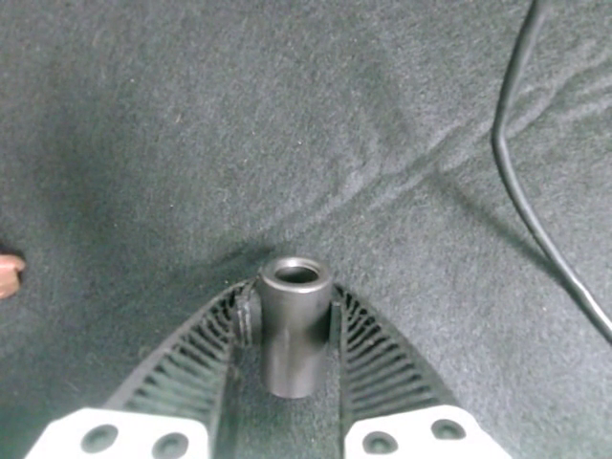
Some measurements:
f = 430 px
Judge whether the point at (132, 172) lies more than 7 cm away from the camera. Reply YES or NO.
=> YES
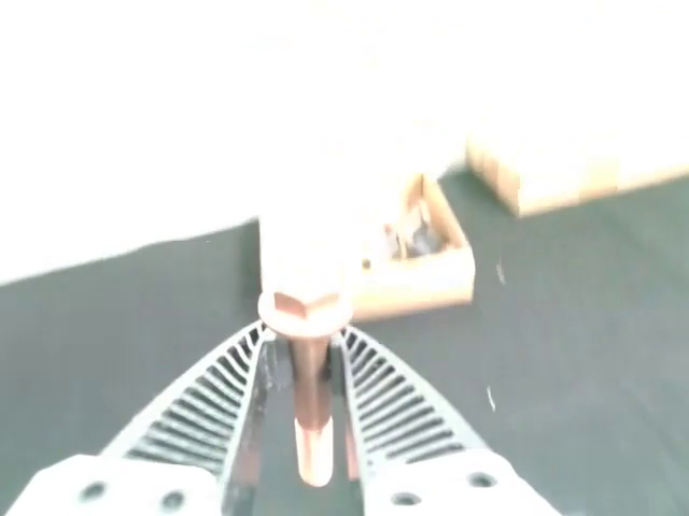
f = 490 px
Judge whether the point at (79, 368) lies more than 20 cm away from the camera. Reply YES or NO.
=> YES
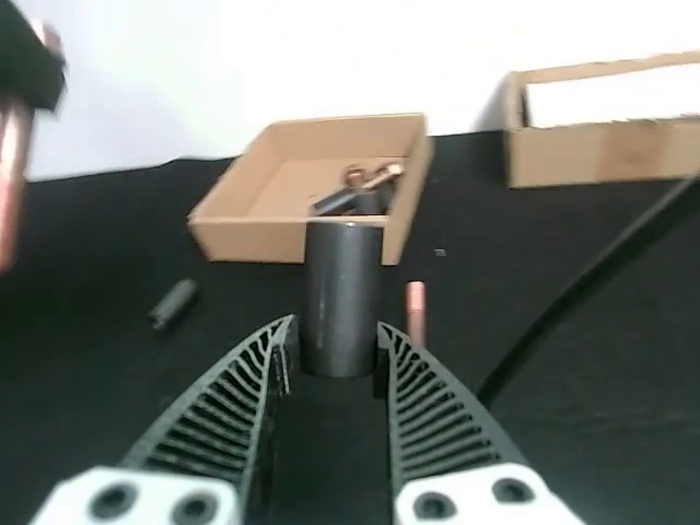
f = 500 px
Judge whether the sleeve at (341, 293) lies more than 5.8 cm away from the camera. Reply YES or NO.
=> YES
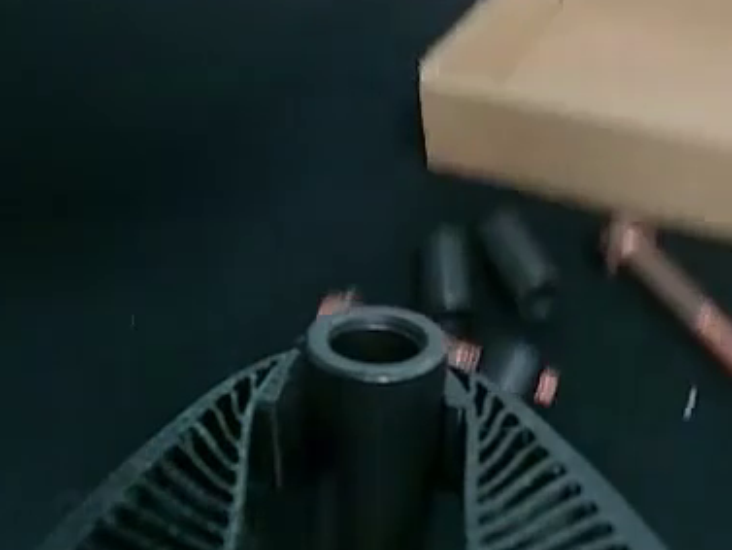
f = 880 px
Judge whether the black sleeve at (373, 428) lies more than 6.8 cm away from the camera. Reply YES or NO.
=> YES
